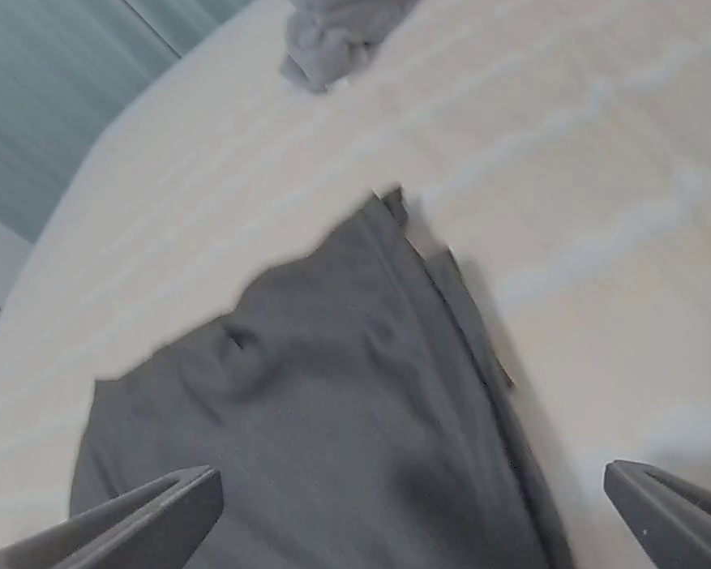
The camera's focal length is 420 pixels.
distance the surface at (627, 220) to the surface at (597, 382) ... 6.8 cm
the surface at (507, 458) depth (from camera) ... 12.4 cm
distance from camera to the surface at (426, 282) ... 17.3 cm
camera depth of the surface at (322, 160) ... 30.3 cm
d(the surface at (426, 282), the surface at (353, 468)) ... 7.9 cm
range the surface at (322, 160) to the surface at (507, 458) ... 24.2 cm
